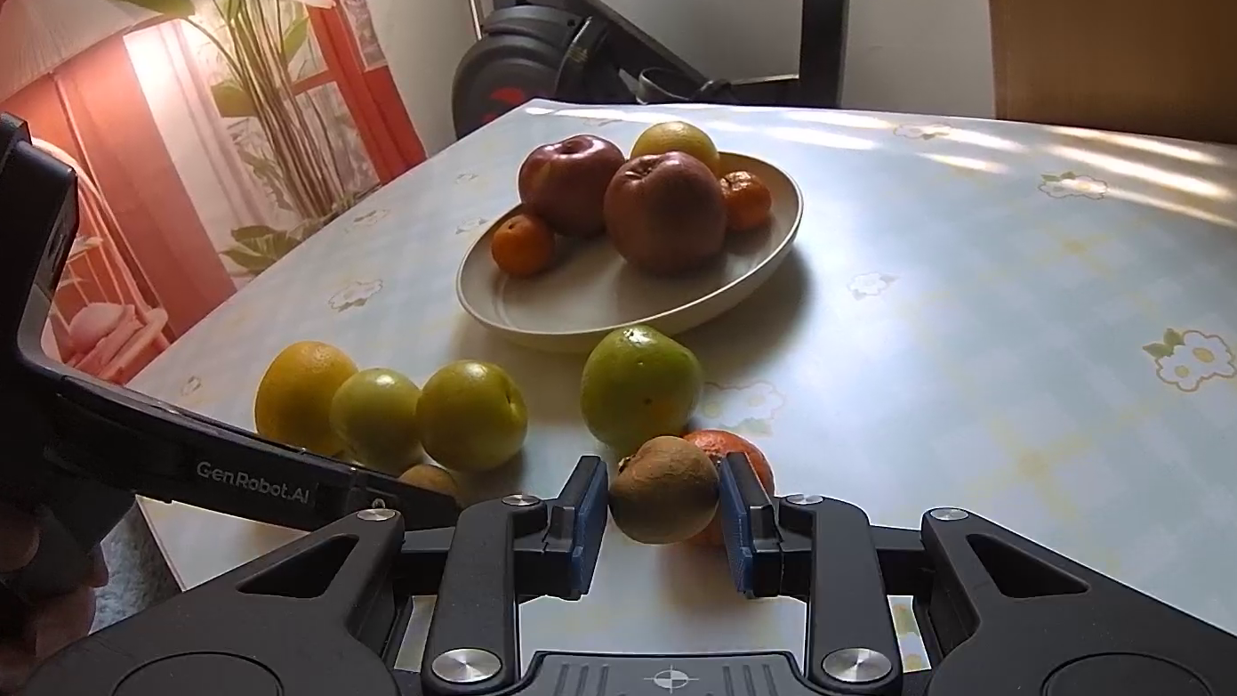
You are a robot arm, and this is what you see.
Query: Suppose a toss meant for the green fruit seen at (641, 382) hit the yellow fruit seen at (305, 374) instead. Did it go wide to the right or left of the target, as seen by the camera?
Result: Left
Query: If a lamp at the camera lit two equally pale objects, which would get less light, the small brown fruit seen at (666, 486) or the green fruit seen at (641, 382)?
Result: The green fruit
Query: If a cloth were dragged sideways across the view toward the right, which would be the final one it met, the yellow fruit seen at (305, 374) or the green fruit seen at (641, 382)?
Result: The green fruit
